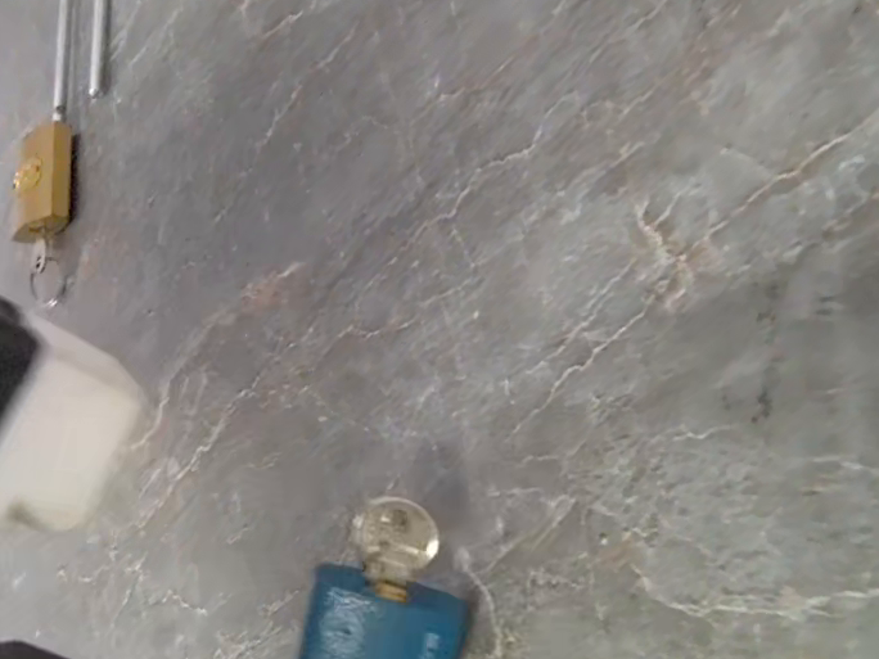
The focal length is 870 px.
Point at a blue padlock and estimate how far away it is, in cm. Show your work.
Pixel: (384, 632)
Edges: (311, 601), (465, 636)
Apparent size = √((465 - 311)² + (636 - 601)²) = 158 px
Physical size ≈ 3.7 cm
Depth = focal length · physical size / apparent size = 870 · 3.7 / 158 = 20.4 cm
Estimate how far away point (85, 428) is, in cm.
15.0
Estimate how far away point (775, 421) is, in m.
0.157
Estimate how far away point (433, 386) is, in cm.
22.6
